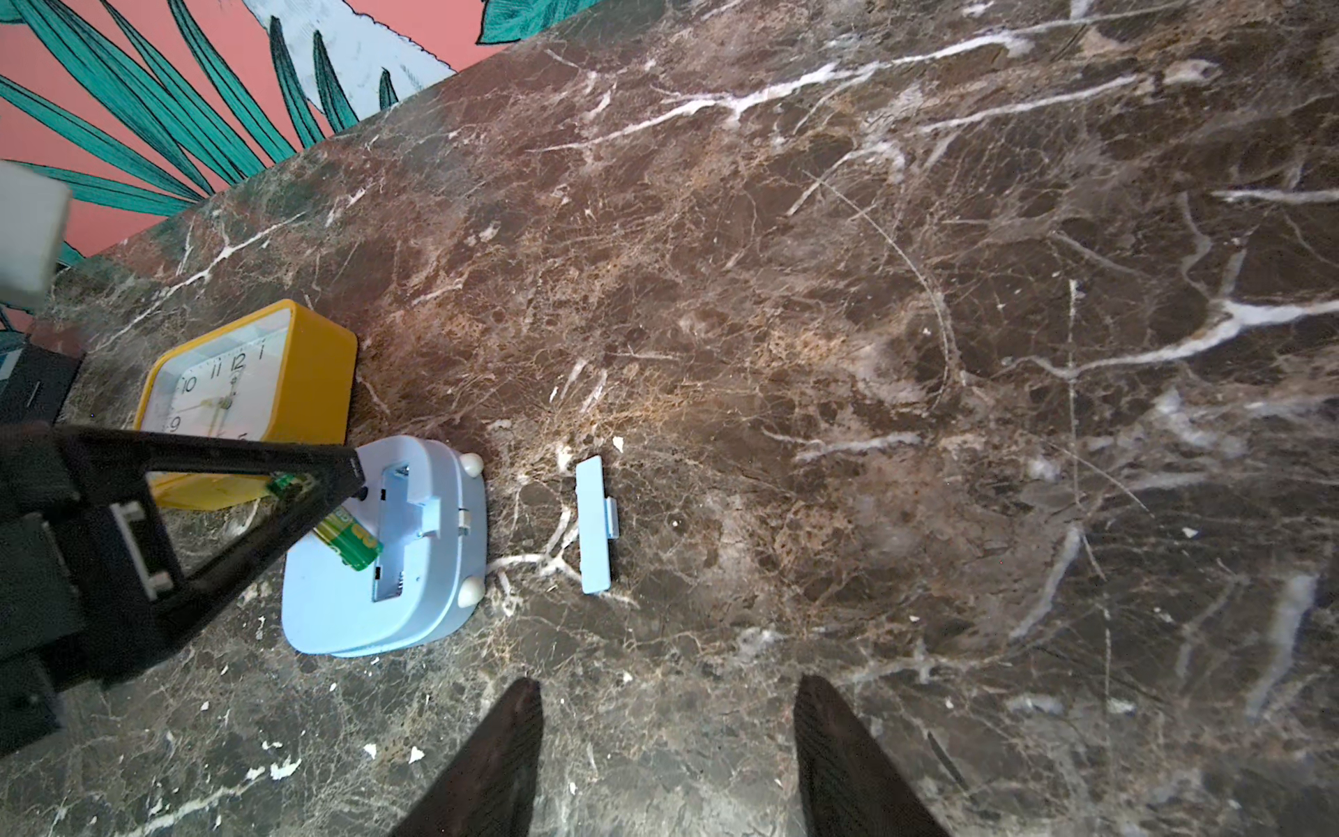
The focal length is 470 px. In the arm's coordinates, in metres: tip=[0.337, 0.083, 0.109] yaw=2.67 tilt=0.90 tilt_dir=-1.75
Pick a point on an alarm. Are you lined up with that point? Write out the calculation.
Alarm: at (340, 615)
Spot straight below the gripper: (754, 670)
Error right in the picture ≈ -0.175 m
Error up in the picture ≈ 0.017 m
Picture right, in the arm's axes = (cos(yaw), sin(yaw)) = (cos(2.67), sin(2.67)) = (-0.891, 0.454)
Picture up, in the arm's axes = (-sin(yaw), cos(yaw)) = (-0.454, -0.891)
Move = error right × picture right + error up × picture up = -0.175 × (-0.891, 0.454) + 0.017 × (-0.454, -0.891) = (0.148, -0.095) m
Goal = tip + move = (0.337, 0.083) + (0.148, -0.095) = (0.485, -0.012) m
Length of the move = √(0.148² + (-0.095)²) = 0.176 m
Lined up (within 0.02 m)? 0.176 ≥ 0.02, so no
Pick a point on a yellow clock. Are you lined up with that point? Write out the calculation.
Yellow clock: at (319, 376)
Spot straight below the gripper: (754, 670)
Error right in the picture ≈ -0.255 m
Error up in the picture ≈ 0.146 m
Picture right, in the arm's axes = (cos(yaw), sin(yaw)) = (cos(2.67), sin(2.67)) = (-0.891, 0.454)
Picture up, in the arm's axes = (-sin(yaw), cos(yaw)) = (-0.454, -0.891)
Move = error right × picture right + error up × picture up = -0.255 × (-0.891, 0.454) + 0.146 × (-0.454, -0.891) = (0.161, -0.246) m
Goal = tip + move = (0.337, 0.083) + (0.161, -0.246) = (0.498, -0.163) m
Length of the move = √(0.161² + (-0.246)²) = 0.294 m
Lined up (within 0.02 m)? 0.294 ≥ 0.02, so no
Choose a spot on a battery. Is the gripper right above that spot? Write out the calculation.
Battery: at (347, 539)
Spot straight below the gripper: (754, 670)
Error right in the picture ≈ -0.154 m
Error up in the picture ≈ 0.043 m
Picture right, in the arm's axes = (cos(yaw), sin(yaw)) = (cos(2.67), sin(2.67)) = (-0.891, 0.454)
Picture up, in the arm's axes = (-sin(yaw), cos(yaw)) = (-0.454, -0.891)
Move = error right × picture right + error up × picture up = -0.154 × (-0.891, 0.454) + 0.043 × (-0.454, -0.891) = (0.118, -0.108) m
Goal = tip + move = (0.337, 0.083) + (0.118, -0.108) = (0.455, -0.025) m
Length of the move = √(0.118² + (-0.108)²) = 0.160 m
Lined up (within 0.02 m)? 0.160 ≥ 0.02, so no
